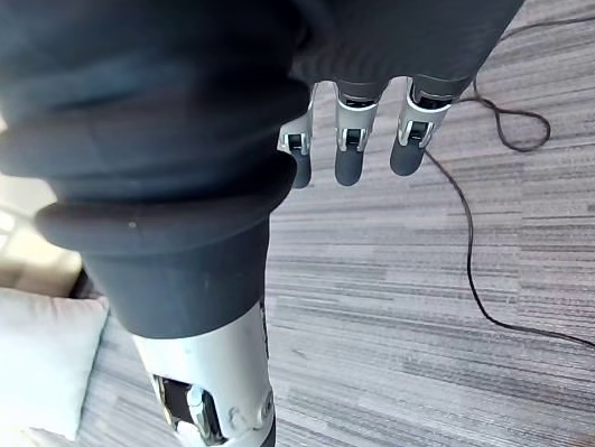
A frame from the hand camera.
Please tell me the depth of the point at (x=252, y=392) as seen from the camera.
7.3 cm
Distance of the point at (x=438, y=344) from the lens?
60.5 cm
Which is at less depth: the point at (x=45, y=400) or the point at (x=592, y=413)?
the point at (x=592, y=413)
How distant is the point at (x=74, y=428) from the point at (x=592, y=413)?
130.7 cm
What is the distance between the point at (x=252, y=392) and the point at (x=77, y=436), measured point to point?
128.0 cm
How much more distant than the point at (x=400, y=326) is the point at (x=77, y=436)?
33.4 cm
